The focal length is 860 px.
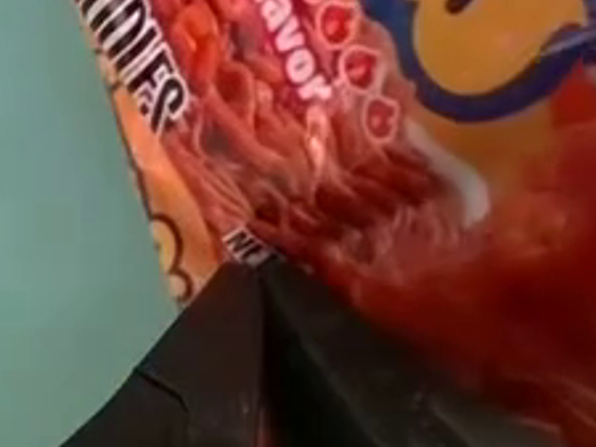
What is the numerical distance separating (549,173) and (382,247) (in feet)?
0.063

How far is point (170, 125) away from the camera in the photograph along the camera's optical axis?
0.339ft

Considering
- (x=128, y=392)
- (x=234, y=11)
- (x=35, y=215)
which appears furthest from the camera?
(x=35, y=215)

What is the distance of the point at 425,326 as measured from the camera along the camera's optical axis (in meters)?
0.092

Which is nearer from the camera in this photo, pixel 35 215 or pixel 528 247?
pixel 528 247

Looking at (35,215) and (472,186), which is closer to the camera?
(472,186)

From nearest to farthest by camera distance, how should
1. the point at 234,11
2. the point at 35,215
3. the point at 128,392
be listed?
the point at 128,392
the point at 234,11
the point at 35,215

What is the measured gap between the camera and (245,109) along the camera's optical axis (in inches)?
3.78

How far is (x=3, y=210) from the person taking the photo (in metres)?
0.140

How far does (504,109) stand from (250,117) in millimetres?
28

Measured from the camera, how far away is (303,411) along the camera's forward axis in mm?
87

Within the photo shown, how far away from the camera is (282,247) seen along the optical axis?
0.099 metres

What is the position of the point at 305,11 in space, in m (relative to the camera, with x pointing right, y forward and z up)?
(0.001, 0.090, 0.022)

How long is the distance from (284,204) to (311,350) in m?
0.020

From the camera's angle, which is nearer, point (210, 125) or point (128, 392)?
point (128, 392)

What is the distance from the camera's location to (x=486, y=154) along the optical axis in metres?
0.083

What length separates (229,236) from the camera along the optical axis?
10.3 cm

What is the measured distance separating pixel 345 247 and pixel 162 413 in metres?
0.033

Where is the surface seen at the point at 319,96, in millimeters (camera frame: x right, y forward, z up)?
(2, 91, 13)

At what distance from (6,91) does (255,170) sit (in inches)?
2.52

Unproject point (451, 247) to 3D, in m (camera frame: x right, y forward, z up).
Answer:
(0.015, 0.088, -0.002)

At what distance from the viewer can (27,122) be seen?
14.1 cm
